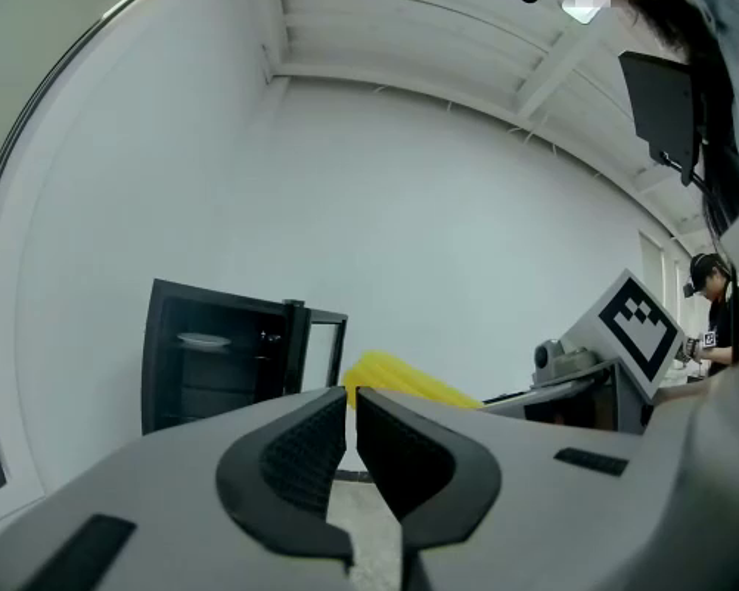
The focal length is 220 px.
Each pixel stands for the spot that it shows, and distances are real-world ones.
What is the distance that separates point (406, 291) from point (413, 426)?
118.8 centimetres

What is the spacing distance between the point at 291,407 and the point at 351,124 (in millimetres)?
1690

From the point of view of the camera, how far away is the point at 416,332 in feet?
4.079

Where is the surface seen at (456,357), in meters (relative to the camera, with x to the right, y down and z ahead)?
(0.511, 0.368, 1.267)

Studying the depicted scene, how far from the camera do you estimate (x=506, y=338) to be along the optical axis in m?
1.320

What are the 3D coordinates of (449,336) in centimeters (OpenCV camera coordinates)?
(46.2, 24.3, 126.7)

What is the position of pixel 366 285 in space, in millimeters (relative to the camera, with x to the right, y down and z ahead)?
(-16, -56, 1219)

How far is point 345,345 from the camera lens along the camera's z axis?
3.892 feet

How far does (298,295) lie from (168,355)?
72.4 cm

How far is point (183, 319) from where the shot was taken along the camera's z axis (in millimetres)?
577

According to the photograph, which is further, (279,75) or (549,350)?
(279,75)

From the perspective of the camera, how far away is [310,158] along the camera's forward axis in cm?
121.2

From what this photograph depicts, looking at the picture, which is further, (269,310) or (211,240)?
(211,240)

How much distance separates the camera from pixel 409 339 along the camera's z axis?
1.236 meters

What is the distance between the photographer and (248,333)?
0.670 m

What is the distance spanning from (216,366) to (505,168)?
2132 millimetres

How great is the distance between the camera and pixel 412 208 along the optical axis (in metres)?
1.279

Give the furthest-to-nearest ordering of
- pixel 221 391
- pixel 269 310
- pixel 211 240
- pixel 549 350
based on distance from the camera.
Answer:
pixel 211 240 > pixel 221 391 > pixel 269 310 > pixel 549 350

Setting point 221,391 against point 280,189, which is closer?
point 221,391

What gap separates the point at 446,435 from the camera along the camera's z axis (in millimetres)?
68

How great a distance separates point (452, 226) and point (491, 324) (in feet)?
2.170

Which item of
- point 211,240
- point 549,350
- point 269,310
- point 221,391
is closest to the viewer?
point 549,350

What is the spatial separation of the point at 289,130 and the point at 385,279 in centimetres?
118.6
